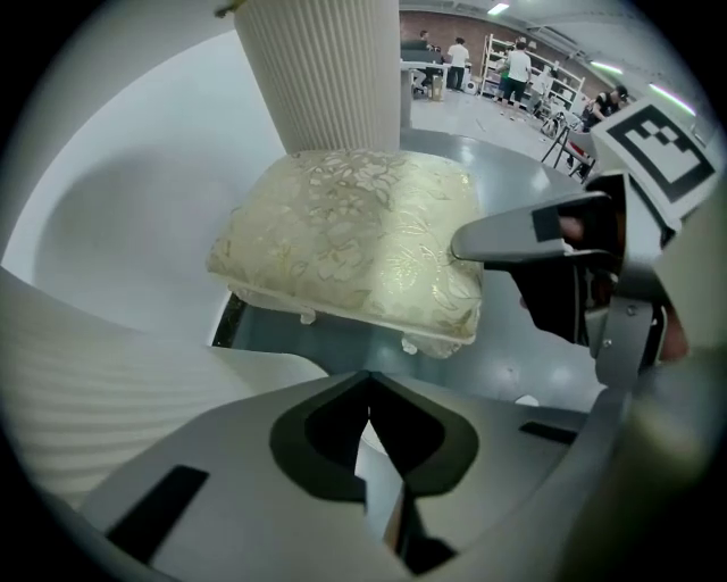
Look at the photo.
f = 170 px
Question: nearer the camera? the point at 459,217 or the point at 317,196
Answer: point at 459,217

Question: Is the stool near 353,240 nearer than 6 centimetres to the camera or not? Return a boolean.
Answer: false

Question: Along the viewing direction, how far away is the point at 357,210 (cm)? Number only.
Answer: 16.5

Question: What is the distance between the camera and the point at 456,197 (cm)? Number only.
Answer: 16.6

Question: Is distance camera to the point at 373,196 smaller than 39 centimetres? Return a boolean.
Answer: true

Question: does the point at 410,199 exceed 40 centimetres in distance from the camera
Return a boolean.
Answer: false

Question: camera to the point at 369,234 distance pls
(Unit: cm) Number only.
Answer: 15.1

